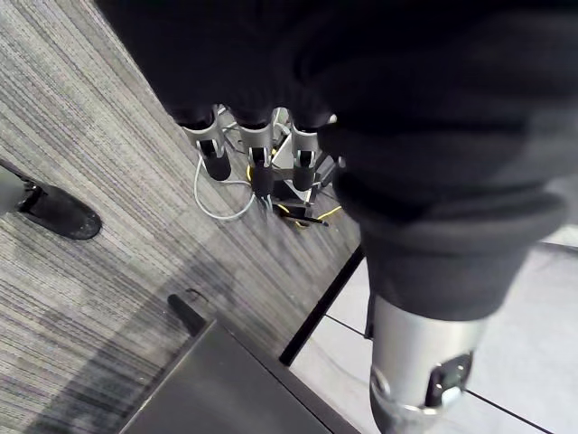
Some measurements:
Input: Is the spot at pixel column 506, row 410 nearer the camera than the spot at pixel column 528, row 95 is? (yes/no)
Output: no
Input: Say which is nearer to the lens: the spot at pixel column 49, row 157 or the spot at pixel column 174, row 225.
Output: the spot at pixel column 49, row 157
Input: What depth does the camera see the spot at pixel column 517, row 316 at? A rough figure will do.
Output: 62 cm
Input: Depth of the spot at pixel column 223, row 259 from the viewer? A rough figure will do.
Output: 69 cm
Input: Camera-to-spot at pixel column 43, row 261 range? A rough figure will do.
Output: 48 cm
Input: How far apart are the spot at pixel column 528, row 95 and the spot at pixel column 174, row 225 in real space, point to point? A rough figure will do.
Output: 65 cm
